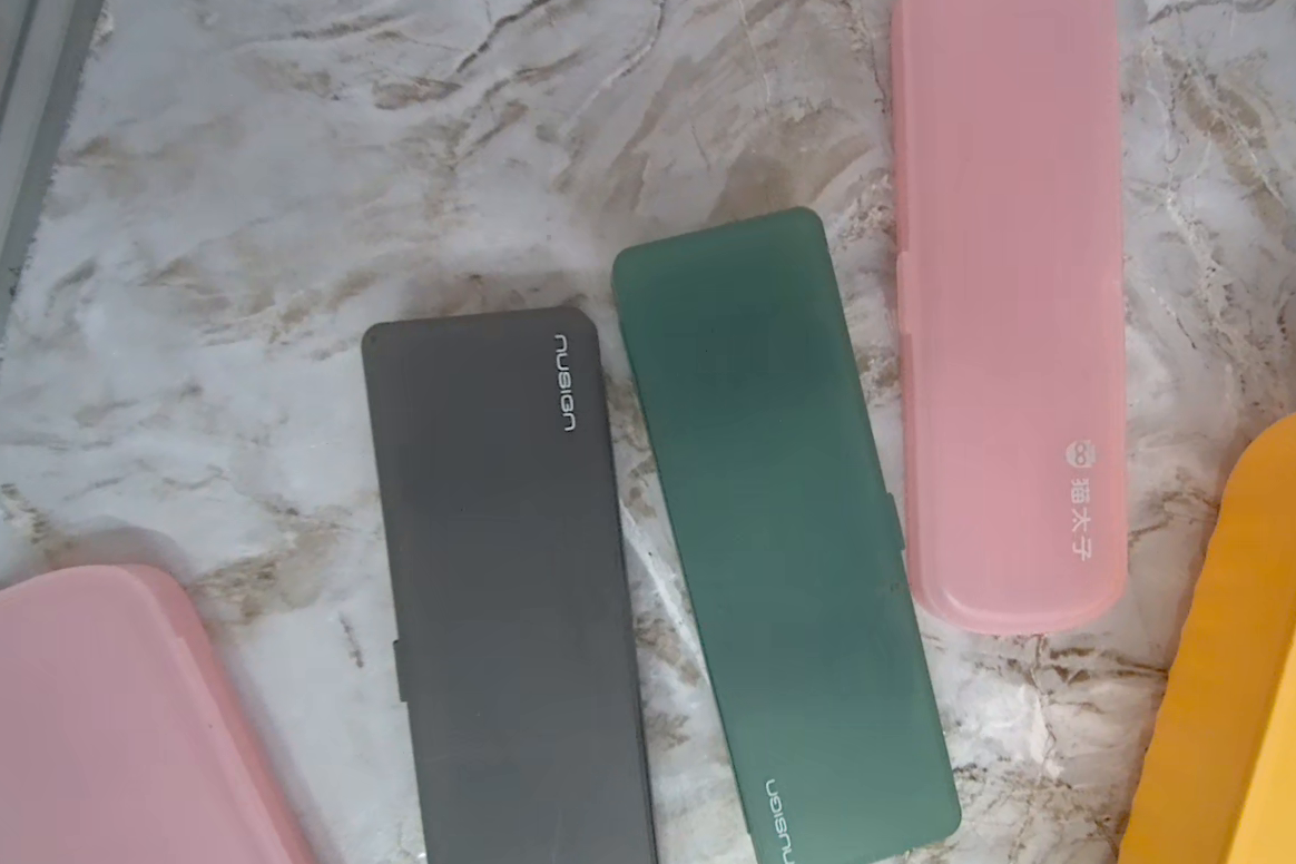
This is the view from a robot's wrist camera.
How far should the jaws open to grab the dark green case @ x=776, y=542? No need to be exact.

~7 centimeters

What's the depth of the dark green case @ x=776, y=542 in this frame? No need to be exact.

~24 centimeters

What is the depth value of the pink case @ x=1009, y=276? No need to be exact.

~25 centimeters

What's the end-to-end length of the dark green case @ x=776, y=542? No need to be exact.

~19 centimeters

